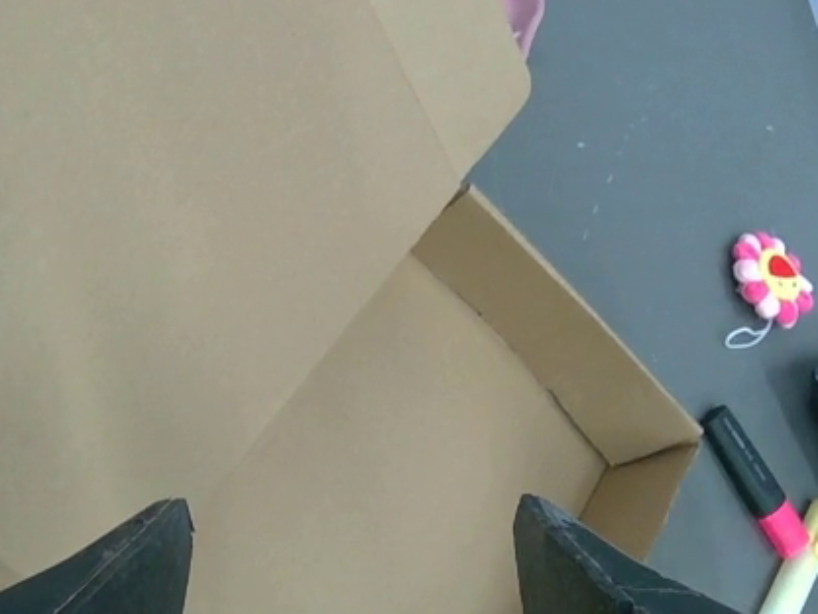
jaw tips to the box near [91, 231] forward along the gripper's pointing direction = 12 cm.
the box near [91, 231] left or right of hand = Left.
